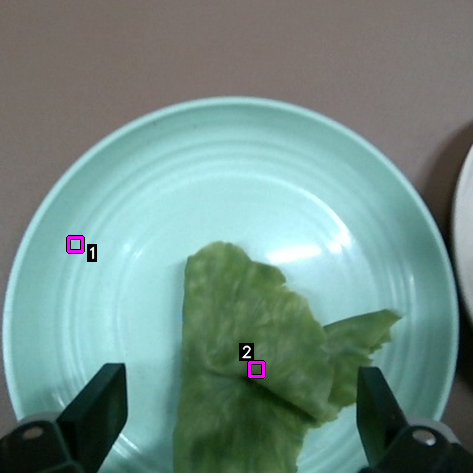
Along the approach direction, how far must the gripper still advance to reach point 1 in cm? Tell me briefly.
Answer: 3.6 cm in the pointing direction.
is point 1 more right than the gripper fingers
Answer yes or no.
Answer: No
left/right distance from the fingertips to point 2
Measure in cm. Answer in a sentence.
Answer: My estimate is 0.4 cm to the right.
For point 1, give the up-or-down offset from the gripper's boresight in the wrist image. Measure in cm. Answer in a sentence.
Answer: Move 5.1 cm up.
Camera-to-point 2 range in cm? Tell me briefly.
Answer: Depth: 19.9 cm.
